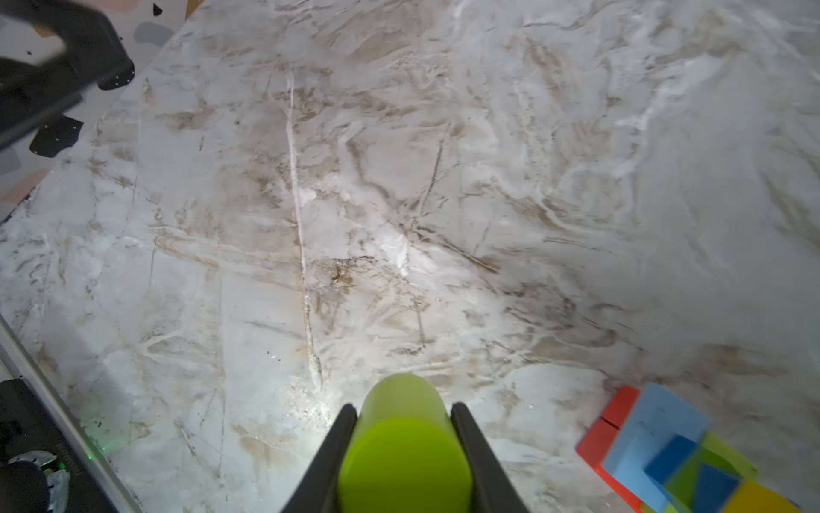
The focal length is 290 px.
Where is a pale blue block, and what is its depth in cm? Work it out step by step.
Position in the image: (662, 417)
Edges: (630, 490), (679, 398)
Apparent span = √((679 − 630)² + (490 − 398)²) = 104 px
True span ≈ 6.0 cm
Depth = focal length × true span / apparent span = 290 × 6.0 / 104 = 16.7 cm
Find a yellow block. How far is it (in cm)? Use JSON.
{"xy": [744, 497], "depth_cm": 12.3}
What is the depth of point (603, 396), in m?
0.218
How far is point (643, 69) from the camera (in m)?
0.262
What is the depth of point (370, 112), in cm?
28.5
